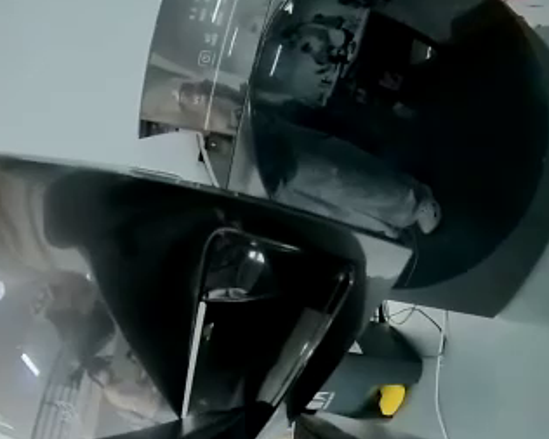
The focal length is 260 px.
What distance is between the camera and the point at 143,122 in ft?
1.072

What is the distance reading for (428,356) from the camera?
68.8 centimetres

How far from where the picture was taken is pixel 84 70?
36.90 inches

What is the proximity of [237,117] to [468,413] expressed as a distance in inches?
33.97

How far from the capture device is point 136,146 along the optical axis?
1062 millimetres

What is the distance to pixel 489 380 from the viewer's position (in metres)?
0.471

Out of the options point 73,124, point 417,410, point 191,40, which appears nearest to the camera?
point 191,40

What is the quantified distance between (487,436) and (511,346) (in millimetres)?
244

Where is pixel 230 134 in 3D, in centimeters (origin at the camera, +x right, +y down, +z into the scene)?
(-5.6, -11.0, 33.7)

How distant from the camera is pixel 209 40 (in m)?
0.294

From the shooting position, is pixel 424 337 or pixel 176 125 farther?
pixel 424 337

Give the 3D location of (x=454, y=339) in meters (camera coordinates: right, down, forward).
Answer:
(0.539, 0.330, 0.627)

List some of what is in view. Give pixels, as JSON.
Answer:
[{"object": "washing machine", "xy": [412, 125]}]

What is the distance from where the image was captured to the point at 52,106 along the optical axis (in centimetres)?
95.3

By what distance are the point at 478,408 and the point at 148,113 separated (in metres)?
0.937

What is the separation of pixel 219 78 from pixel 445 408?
0.936 m

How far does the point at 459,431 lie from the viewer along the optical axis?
0.474 metres

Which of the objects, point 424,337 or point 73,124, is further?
point 73,124
